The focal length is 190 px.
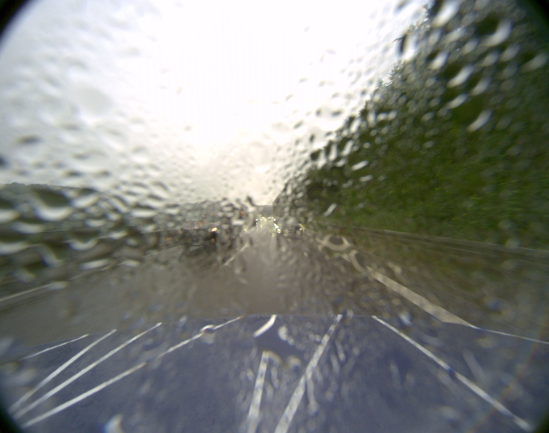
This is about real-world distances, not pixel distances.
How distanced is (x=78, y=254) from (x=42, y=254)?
1.12m

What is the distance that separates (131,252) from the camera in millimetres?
9418

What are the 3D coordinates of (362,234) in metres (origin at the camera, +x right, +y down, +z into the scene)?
(3.97, 0.74, 8.76)

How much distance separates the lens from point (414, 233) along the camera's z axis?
738 cm

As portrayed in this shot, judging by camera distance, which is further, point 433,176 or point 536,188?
point 433,176

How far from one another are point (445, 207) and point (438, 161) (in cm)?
401

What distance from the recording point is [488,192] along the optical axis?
20.9 feet

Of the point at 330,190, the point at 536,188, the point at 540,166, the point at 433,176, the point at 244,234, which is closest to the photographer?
the point at 536,188

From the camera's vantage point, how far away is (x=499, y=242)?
4.69 metres

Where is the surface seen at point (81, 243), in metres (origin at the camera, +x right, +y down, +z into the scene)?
(-7.29, 0.93, 7.25)

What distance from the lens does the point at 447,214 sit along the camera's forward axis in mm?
8298

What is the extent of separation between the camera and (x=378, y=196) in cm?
1523

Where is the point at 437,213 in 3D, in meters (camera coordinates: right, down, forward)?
(6.46, -0.20, 7.71)

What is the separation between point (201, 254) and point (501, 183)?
36.4 ft

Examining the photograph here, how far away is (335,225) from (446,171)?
6.76 m

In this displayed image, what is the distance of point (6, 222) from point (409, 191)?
160 feet

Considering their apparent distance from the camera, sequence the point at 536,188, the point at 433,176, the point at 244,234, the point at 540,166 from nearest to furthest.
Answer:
the point at 536,188
the point at 540,166
the point at 433,176
the point at 244,234

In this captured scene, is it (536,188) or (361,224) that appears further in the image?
(361,224)

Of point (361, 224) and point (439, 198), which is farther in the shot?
point (361, 224)

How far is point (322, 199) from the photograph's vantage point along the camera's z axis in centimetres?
5971

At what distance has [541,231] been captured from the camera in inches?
177

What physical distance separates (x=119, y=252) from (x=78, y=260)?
1.77 metres

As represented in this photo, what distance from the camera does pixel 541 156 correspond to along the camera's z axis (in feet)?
21.6
